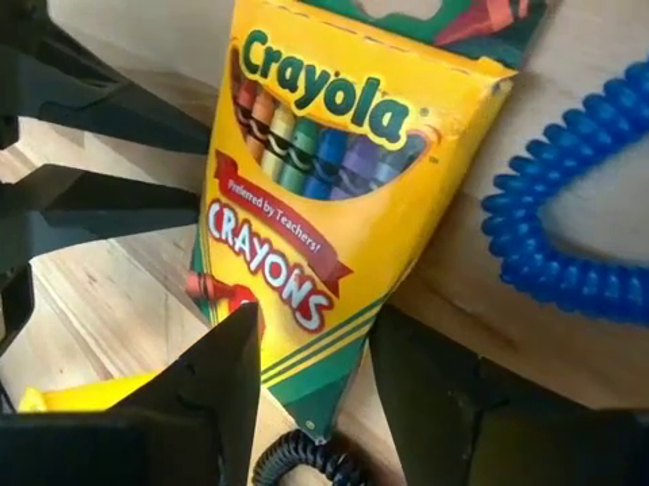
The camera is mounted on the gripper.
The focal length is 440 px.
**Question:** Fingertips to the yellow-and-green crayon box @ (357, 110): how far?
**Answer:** About 50 millimeters

